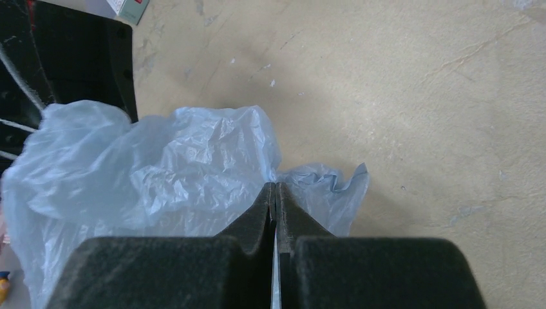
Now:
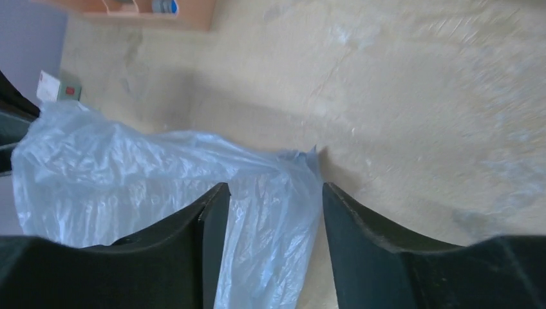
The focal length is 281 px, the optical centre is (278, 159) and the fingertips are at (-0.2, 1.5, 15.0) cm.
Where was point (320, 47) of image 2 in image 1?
[480, 8]
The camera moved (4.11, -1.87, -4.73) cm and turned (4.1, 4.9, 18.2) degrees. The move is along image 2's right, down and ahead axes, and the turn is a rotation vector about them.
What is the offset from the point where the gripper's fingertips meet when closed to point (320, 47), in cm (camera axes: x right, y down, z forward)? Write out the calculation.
Match in image 1: (480, 8)
Lens distortion: small
With the camera's turn undone = (480, 8) rotated by (-4.1, -4.9, -18.2) degrees = (391, -7)
Parallax in x = 391 - 320 = 71 px
Pixels from centre = 391 - 278 = 113 px
Depth = (focal length * move right - pixels from centre * move ahead) / parallax = (281 * 4.11 - 113 * (-4.73)) / 71 = (1154.91 - (-534.49)) / 71 = 1689.4 / 71 = 23.8 cm
Right of the camera = (x - centre x) * depth / focal length = (320 - 278) * 23.8 / 281 = 3.6 cm
Down from the camera = (y - centre y) * depth / focal length = (47 - 159) * 23.8 / 281 = -9.5 cm
Offset = (right, down, depth) - fingertips = (3.6, -9.5, 23.8) - (-0.2, 1.5, 15.0) = (3.8, -11.0, 8.8) cm
Between the fingers? no
